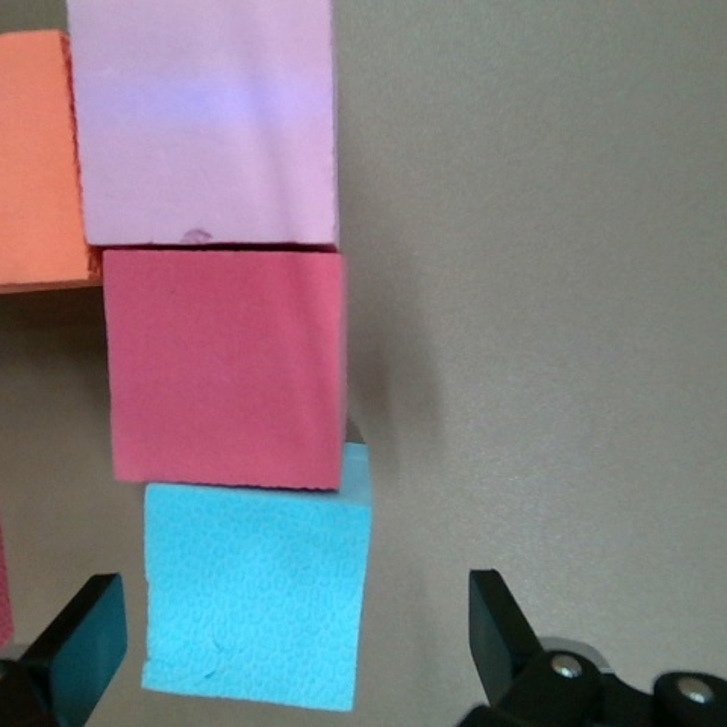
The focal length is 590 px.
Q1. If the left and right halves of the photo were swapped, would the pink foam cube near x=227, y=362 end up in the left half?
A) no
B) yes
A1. A

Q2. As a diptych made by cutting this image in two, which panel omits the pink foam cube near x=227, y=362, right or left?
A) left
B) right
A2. B

